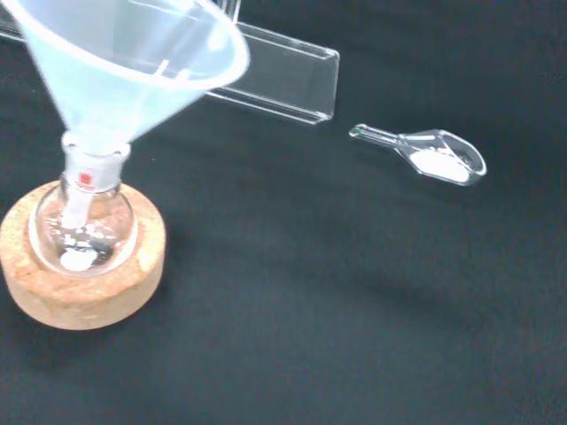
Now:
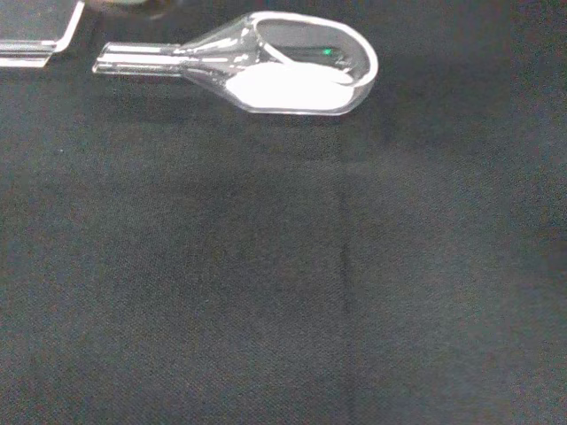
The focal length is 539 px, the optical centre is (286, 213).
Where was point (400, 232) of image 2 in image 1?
[494, 242]
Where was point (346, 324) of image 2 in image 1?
[476, 272]
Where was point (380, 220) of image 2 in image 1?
[486, 235]
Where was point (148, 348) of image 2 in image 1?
[397, 261]
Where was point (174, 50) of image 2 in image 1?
[392, 135]
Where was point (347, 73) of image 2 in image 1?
[469, 166]
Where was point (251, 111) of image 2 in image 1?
[419, 172]
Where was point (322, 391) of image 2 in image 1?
[470, 293]
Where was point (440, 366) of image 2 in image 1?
[514, 295]
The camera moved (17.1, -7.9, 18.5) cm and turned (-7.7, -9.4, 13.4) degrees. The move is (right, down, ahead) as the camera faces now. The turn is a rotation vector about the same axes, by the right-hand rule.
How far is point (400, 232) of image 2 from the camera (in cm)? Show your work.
Same point in image 1: (494, 242)
Lens distortion: small
With the camera's turn undone = (494, 242) rotated by (7.7, 9.4, -13.4) degrees = (597, 105)
Parallax in x = 597 − 400 = 197 px
Pixels from centre = 597 − 286 = 311 px
Depth = (focal length × move right − pixels from centre × move ahead) ÷ parallax = (539 × 17.1 − 311 × 18.5) ÷ 197 = (9216.9 − 5753.5) ÷ 197 = 3463.4 ÷ 197 = 17.6 cm
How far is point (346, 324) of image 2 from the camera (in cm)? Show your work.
Same point in image 1: (476, 272)
Lens distortion: small
With the camera's turn undone = (476, 272) rotated by (7.7, 9.4, -13.4) degrees = (583, 142)
Parallax in x = 583 − 346 = 237 px
Pixels from centre = 583 − 286 = 297 px
Depth = (focal length × move right − pixels from centre × move ahead) ÷ parallax = (539 × 17.1 − 297 × 18.5) ÷ 237 = (9216.9 − 5494.5) ÷ 237 = 3722.4 ÷ 237 = 15.7 cm
